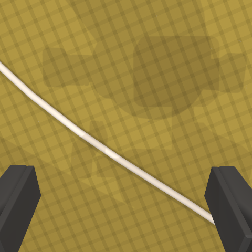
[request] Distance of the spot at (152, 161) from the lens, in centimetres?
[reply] 20.4 cm from the camera.
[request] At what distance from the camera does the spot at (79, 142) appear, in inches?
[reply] Somewhere near 8.1 in.
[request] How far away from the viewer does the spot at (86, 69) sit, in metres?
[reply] The spot at (86, 69) sits about 0.199 m away.
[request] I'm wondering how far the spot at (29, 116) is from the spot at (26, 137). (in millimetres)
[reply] It comes to 19 mm.
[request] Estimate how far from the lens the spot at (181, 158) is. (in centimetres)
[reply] 20.3 cm or so.
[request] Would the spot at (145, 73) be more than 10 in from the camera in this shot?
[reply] No
